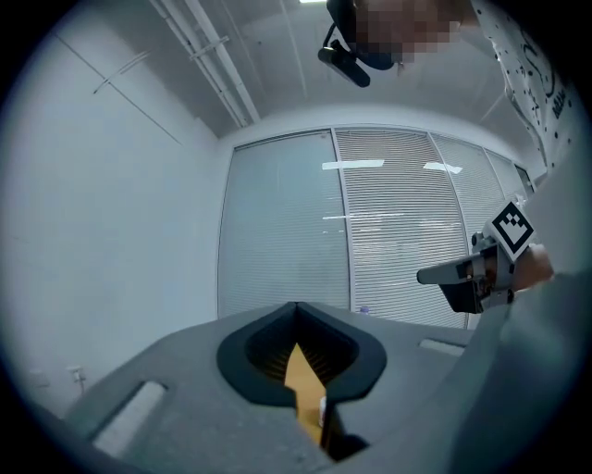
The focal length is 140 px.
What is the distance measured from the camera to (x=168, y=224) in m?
0.857

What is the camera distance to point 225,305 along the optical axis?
1.050m

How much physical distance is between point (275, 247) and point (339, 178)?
773 mm

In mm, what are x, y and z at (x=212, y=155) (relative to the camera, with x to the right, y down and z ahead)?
(-982, -925, 1378)

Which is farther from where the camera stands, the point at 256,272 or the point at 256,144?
the point at 256,144

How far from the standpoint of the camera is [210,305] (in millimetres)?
1042

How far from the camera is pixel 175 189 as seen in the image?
0.924 metres

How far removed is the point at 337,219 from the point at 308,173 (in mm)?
484

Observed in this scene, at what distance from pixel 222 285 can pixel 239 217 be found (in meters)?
0.624

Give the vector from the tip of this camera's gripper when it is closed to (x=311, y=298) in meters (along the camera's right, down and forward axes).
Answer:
(0.104, 0.406, 0.829)

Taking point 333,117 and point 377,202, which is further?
point 333,117

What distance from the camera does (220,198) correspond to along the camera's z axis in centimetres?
125.4

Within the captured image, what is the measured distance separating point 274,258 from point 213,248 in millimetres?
587

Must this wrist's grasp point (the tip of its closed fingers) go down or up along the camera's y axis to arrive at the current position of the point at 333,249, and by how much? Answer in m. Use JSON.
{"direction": "down", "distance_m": 0.057}

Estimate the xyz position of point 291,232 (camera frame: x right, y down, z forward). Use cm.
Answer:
(-2.9, -1.1, 107.0)

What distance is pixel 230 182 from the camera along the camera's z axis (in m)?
1.309

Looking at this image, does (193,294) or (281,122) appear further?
(281,122)

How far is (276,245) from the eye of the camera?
1073mm

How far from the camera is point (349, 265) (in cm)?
93.1

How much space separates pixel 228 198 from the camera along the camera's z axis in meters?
1.270

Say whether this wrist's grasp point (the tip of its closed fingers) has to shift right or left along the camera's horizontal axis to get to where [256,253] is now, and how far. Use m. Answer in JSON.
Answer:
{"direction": "left", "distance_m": 0.320}

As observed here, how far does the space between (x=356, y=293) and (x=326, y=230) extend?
0.496m

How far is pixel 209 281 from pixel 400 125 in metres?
2.488

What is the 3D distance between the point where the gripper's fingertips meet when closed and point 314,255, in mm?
905

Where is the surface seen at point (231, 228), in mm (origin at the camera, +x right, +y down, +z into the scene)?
(-573, -54, 1189)
